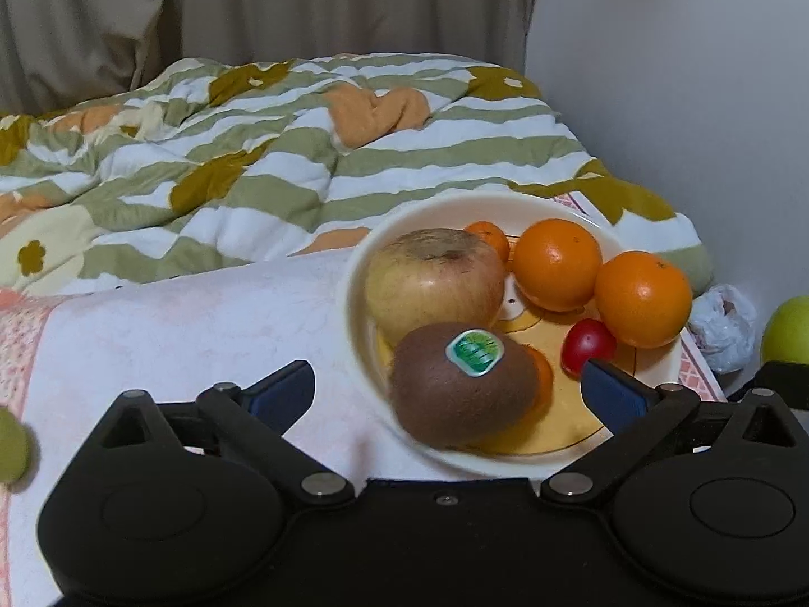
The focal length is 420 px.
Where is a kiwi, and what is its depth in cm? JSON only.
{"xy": [446, 407], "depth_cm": 15.2}
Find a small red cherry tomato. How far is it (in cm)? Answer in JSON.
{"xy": [589, 339], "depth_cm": 22.0}
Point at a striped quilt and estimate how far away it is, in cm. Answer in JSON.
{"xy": [212, 167], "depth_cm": 61.1}
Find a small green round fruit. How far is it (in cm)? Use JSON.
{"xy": [807, 329], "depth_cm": 12.6}
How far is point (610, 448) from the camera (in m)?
0.073
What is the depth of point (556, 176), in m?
0.684
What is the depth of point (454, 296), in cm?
19.0
